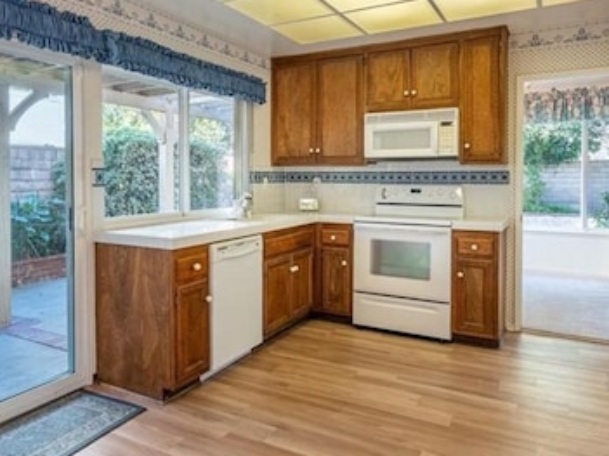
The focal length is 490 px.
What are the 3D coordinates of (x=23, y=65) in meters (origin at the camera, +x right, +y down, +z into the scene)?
(-1.55, -0.90, 2.47)

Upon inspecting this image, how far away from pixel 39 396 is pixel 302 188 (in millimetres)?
2962

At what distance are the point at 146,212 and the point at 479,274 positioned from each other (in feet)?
8.10

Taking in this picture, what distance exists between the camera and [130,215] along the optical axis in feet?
10.6

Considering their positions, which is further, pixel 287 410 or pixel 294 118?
pixel 294 118

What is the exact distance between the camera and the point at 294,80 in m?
4.47

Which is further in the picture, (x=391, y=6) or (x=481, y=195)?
(x=481, y=195)

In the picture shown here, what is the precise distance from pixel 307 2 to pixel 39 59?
5.68 ft

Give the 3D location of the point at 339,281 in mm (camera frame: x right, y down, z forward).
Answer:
(268, 435, 4225)

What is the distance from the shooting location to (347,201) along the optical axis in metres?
4.66

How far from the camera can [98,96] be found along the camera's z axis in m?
2.80

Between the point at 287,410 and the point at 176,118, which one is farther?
the point at 176,118

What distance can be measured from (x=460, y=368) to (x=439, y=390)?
0.43 metres

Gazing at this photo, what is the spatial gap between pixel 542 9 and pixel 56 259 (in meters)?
3.60

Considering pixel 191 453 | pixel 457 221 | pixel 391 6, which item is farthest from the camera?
pixel 457 221

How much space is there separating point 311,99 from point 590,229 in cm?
452

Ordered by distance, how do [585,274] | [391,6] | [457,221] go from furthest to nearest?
[585,274]
[457,221]
[391,6]

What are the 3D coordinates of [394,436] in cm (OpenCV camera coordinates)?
(41, 99, 250)

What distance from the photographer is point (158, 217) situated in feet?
11.3

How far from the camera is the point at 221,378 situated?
3.07 metres

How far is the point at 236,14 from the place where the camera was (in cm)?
333

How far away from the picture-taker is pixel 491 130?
3861 millimetres

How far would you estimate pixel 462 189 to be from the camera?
4241 millimetres
